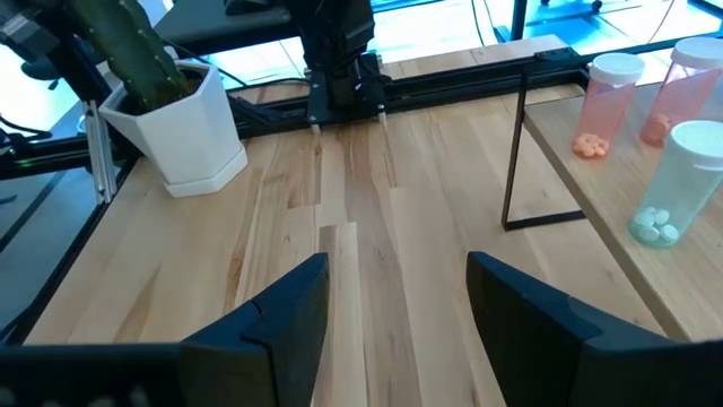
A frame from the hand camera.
1. If two balls were rolled at equal speed straight from the camera, one to the pink bottle at 616,69 and one to the green plant, which object would be hit later, the pink bottle at 616,69 or the green plant?
the green plant
2. In a depth map where nearer surfaces are rendered brighter, which of the green plant or the pink bottle at 616,69 would appear darker?
the green plant
3. After a quarter turn to the left, which edge would the green plant be closer to, the bottom or top?
bottom
4. If the pink bottle at 616,69 were slid straight up to the top edge of the photo, would it still be in the right half?
yes
5. If a tag for the gripper must sit beside it facing the green plant, should it go on the gripper's right or left side?
left
